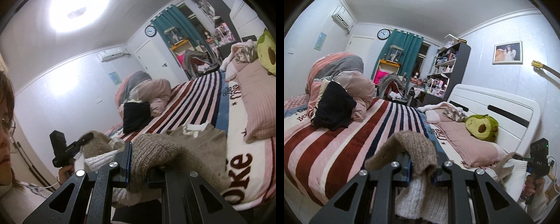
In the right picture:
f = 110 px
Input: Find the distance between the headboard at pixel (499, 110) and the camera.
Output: Around 82.7 cm.
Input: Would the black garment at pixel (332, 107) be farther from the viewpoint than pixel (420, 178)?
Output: Yes.
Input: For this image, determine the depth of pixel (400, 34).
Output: Around 242.8 cm.
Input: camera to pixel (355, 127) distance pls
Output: Around 53.9 cm.
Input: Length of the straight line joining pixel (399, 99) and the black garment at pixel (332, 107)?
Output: Around 175.4 cm.
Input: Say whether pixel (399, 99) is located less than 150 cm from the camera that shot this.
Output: No.
